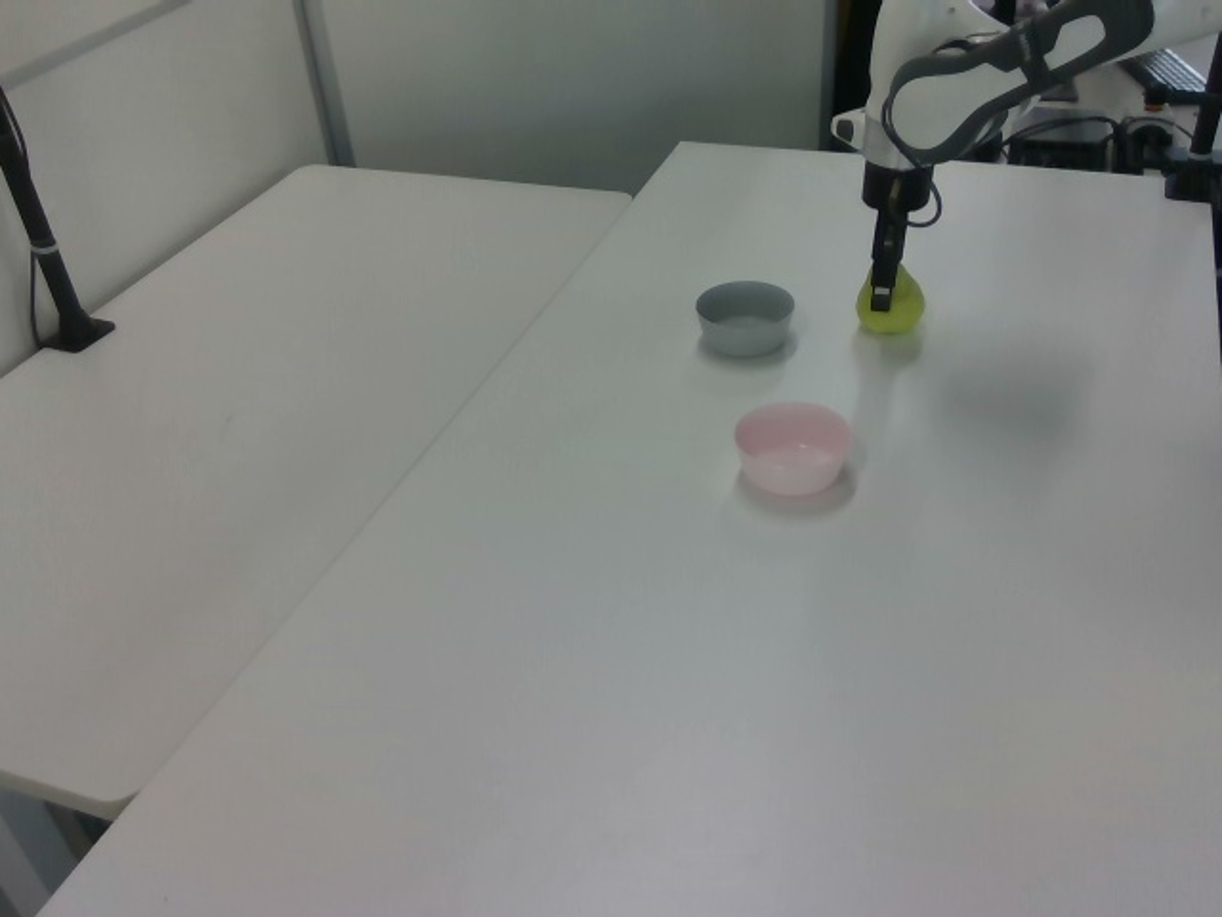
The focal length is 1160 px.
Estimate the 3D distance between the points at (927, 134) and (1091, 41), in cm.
16.4
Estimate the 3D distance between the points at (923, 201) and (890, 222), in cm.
4.1
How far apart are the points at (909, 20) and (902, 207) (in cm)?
20.2
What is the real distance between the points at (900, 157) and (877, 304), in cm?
18.0
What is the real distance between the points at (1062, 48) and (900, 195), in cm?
28.7
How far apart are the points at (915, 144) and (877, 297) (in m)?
0.26
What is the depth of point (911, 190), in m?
1.27
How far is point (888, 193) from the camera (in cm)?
127.2
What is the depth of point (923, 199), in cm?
128.1
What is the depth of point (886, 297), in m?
1.34
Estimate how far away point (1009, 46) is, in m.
1.03
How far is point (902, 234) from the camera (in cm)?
131.2
